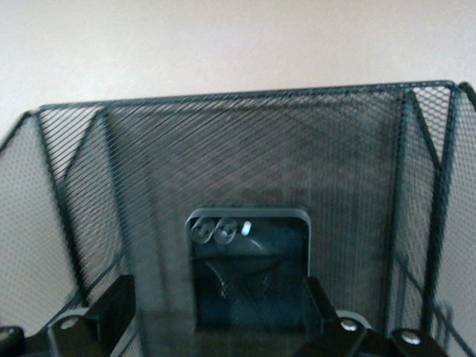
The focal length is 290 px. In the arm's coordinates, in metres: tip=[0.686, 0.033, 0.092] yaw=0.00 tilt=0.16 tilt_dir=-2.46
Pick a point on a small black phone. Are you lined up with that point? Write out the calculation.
Small black phone: pixel (248, 260)
Spot straight below the gripper: (236, 237)
Gap right in the picture ≈ 0.010 m
Gap up in the picture ≈ -0.020 m
Picture right, in the arm's axes = (cos(yaw), sin(yaw)) = (cos(0.00), sin(0.00)) = (1.000, 0.000)
Picture up, in the arm's axes = (-sin(yaw), cos(yaw)) = (0.000, 1.000)
Move = gap right * picture right + gap up * picture up = 0.010 * (1.000, 0.000) + (-0.020) * (0.000, 1.000) = (0.010, -0.020) m
Goal = tip + move = (0.686, 0.033) + (0.010, -0.020) = (0.696, 0.013) m
Length of the move = sqrt(0.010^2 + (-0.020)^2) = 0.022 m
Lined up (within 0.02 m)? 0.022 >= 0.02, so no
